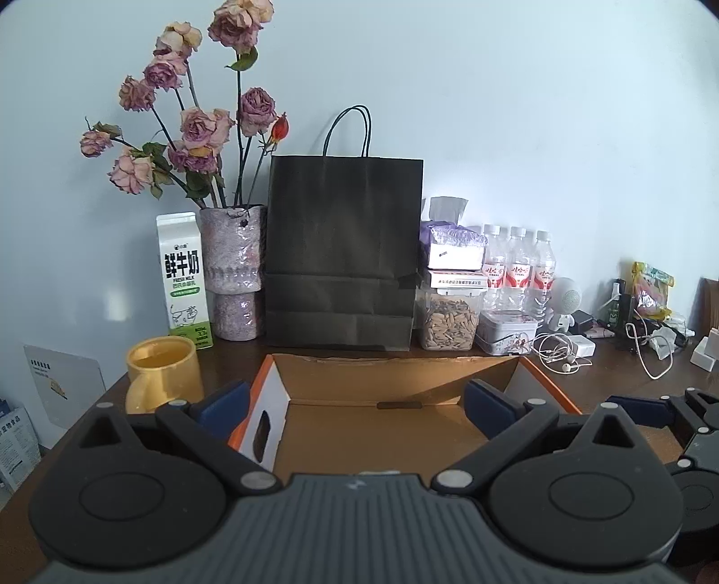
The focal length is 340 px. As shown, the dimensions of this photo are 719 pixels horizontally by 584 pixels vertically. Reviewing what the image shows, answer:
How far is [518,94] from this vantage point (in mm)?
553

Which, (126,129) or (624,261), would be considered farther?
(624,261)

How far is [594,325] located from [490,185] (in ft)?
1.42

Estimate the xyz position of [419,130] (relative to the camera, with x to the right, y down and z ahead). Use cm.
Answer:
(11.9, -32.7, 58.4)

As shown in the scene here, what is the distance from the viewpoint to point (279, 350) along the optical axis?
0.57m

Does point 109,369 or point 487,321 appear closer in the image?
point 487,321

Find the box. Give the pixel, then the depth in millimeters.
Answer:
(395, 375), 405 millimeters

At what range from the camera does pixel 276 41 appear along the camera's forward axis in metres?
0.52

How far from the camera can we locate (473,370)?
1.344 ft

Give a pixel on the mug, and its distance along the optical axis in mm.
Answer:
(162, 375), 327 mm

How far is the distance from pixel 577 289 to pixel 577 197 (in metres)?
0.21

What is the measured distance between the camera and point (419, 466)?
1.027 feet

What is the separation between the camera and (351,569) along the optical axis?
37mm

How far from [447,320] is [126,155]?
0.59 metres

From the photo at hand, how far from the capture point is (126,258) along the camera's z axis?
64.8 centimetres

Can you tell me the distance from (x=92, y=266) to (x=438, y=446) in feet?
2.81

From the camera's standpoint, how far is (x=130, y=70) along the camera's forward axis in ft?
1.69

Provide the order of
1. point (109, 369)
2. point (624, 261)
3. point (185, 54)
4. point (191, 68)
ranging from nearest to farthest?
point (185, 54), point (191, 68), point (624, 261), point (109, 369)

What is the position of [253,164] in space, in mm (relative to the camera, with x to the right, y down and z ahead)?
(-196, -256, 579)
